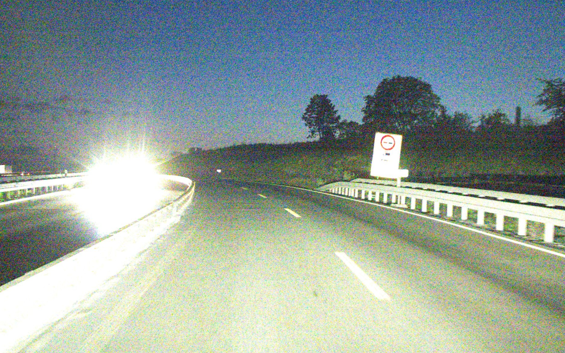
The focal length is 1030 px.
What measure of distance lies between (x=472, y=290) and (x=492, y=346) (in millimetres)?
4057

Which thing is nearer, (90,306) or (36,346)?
(36,346)

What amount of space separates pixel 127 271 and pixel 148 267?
838 millimetres

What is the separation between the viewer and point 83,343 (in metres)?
8.83

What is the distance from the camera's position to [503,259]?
1681 centimetres

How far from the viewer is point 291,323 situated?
9.96 m

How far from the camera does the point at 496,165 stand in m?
57.2

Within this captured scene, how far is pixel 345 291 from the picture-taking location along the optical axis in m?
12.5

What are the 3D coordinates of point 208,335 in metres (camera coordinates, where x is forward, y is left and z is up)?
(9.14, 0.65, -1.40)

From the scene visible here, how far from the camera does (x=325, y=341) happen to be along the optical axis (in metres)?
8.92

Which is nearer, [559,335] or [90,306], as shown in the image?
[559,335]

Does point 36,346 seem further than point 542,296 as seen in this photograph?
No

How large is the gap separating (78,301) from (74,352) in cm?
228

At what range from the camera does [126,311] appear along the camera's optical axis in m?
10.7

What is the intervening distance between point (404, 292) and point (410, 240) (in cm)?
847

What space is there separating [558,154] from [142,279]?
3649cm

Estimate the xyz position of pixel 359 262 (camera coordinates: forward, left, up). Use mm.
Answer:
(16156, -1210, -1337)

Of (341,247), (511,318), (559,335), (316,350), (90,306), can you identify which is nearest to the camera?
(316,350)

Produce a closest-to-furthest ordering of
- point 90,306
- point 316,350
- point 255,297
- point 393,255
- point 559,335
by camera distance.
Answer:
1. point 316,350
2. point 559,335
3. point 90,306
4. point 255,297
5. point 393,255

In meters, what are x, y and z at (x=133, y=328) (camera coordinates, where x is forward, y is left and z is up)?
(9.61, 1.39, -1.41)

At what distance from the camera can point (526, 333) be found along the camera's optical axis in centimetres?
956

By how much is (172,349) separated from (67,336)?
3.86ft

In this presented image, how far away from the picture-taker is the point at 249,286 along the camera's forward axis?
42.5 ft
